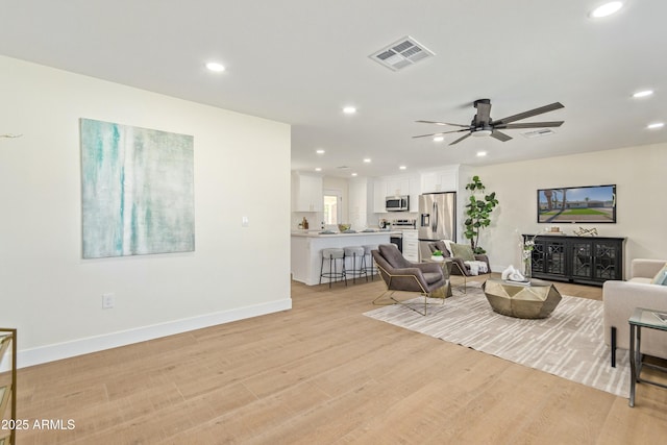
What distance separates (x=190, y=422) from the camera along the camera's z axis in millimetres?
1974

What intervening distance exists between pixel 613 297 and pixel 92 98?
5104mm

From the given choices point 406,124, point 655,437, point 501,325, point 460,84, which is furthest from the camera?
point 406,124

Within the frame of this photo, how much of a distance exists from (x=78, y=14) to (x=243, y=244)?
2.62m

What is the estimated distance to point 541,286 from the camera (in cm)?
393

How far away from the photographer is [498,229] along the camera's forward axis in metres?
7.49

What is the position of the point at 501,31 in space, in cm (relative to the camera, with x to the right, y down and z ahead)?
(120, -136, 224)

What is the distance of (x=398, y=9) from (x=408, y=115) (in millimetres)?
2094

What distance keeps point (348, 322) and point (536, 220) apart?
17.5 feet

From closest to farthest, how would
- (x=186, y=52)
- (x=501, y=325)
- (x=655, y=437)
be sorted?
(x=655, y=437), (x=186, y=52), (x=501, y=325)

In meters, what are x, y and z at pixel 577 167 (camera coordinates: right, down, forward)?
(4.91, -1.11, 6.33)

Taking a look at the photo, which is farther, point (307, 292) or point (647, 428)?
point (307, 292)

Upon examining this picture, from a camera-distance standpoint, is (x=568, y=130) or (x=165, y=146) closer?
(x=165, y=146)

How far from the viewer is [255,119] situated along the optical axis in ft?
13.6

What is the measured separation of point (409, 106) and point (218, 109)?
2293mm

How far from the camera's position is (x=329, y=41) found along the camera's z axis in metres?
2.38

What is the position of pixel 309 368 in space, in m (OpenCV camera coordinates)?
(-0.21, 1.24, 2.68)

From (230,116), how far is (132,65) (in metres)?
1.26

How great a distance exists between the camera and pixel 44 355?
2.76m

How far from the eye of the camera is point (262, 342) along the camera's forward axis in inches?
128

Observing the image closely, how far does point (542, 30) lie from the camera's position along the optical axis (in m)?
2.23

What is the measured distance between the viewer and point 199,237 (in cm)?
367
